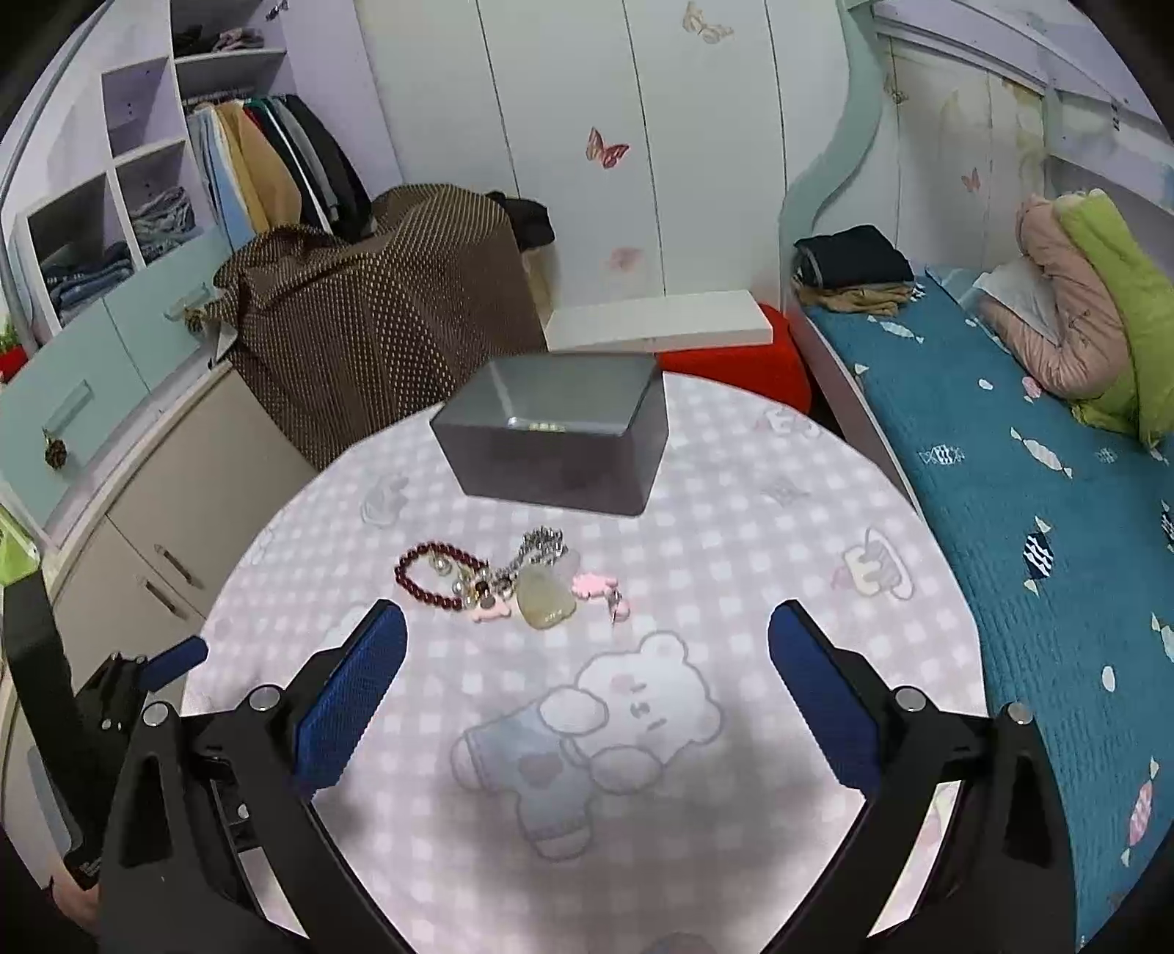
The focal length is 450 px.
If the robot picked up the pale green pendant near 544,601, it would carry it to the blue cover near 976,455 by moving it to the right in the frame.
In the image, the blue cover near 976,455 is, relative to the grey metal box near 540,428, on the right.
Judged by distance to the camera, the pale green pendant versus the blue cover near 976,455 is closer.
